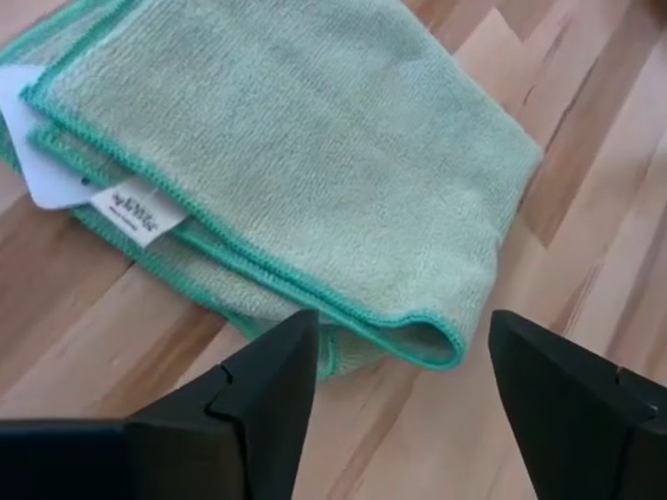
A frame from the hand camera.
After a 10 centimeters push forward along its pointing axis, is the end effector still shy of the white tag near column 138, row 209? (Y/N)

N.

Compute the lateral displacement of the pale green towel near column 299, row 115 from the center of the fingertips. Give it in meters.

Left 0.044 meters.

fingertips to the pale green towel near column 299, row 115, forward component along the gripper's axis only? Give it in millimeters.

Around 121 millimeters.

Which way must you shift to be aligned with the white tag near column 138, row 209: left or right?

Left.

